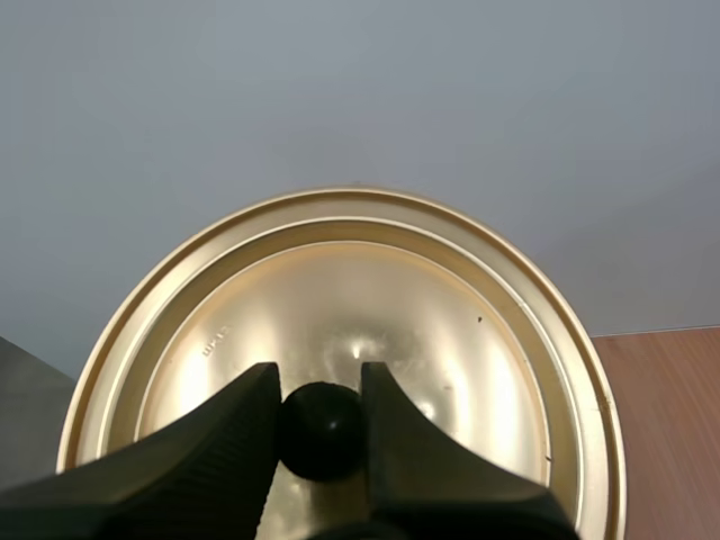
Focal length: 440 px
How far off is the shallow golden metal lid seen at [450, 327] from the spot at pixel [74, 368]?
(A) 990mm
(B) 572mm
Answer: (B)
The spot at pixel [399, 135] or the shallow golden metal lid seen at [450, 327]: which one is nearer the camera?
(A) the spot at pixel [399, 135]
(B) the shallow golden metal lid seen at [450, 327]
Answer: (B)
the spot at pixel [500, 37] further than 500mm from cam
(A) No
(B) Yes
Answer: (A)
